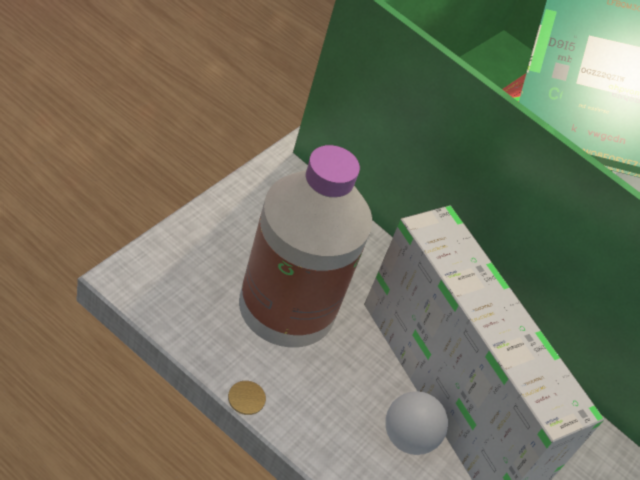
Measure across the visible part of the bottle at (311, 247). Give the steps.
Real size: about 6.6 cm
Opposite edges: (257, 226), (356, 264)
Apparent size = sqrt((356 - 257)^2 + (264 - 226)^2) = 106 px
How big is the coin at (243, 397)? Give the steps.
Real size: about 2.4 cm
Opposite edges: (228, 397), (265, 397)
Apparent size = 265 - 228 = 37 px
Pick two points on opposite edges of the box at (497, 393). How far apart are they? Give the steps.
Real size: about 17.8 cm
Opposite edges: (390, 244), (555, 474)
Apparent size = sqrt((555 - 390)^2 + (474 - 244)^2) = 283 px
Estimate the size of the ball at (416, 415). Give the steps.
Real size: about 3.9 cm
Opposite edges: (416, 391), (416, 454)
Apparent size = 454 - 391 = 63 px
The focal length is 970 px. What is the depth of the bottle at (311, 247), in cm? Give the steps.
Depth = focal length * real size / apparent size = 970 * 6.6 / 106 = 60.4 cm
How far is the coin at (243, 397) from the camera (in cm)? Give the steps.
Depth = focal length * real size / apparent size = 970 * 2.4 / 37 = 62.9 cm
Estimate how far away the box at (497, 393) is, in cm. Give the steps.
Depth = focal length * real size / apparent size = 970 * 17.8 / 283 = 61.0 cm
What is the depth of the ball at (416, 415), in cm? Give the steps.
Depth = focal length * real size / apparent size = 970 * 3.9 / 63 = 60.0 cm
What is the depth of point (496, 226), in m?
0.665
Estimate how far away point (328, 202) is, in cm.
57.8
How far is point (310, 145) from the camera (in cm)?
76.1
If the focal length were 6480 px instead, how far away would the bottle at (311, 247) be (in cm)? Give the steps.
Depth = focal length * real size / apparent size = 6480 * 6.6 / 106 = 403.5 cm
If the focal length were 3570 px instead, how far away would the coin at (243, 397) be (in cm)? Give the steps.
Depth = focal length * real size / apparent size = 3570 * 2.4 / 37 = 231.6 cm
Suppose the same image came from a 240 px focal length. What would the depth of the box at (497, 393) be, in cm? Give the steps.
Depth = focal length * real size / apparent size = 240 * 17.8 / 283 = 15.1 cm
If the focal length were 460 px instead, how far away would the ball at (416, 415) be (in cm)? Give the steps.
Depth = focal length * real size / apparent size = 460 * 3.9 / 63 = 28.5 cm
